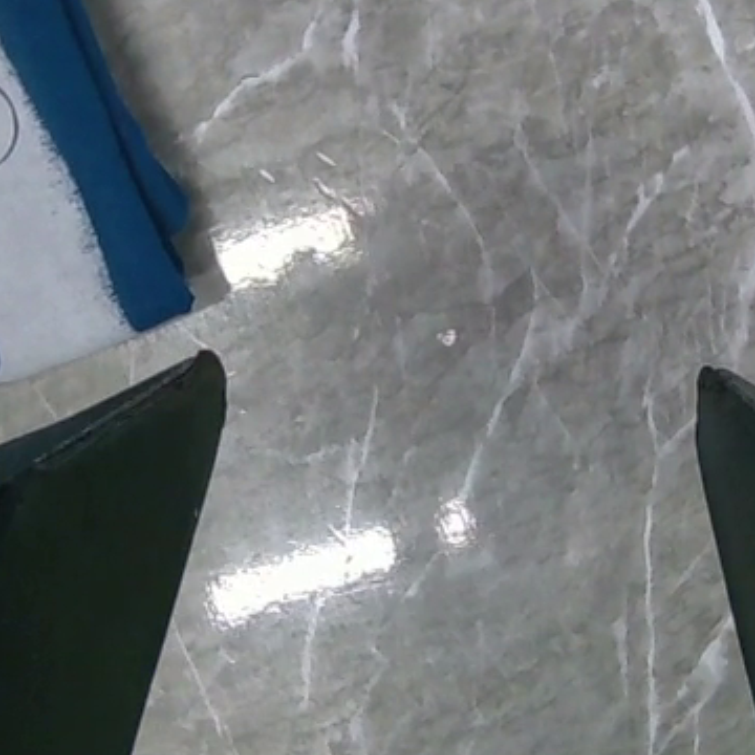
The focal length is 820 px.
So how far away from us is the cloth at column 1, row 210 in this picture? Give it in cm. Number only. 25.8
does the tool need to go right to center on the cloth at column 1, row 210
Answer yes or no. no
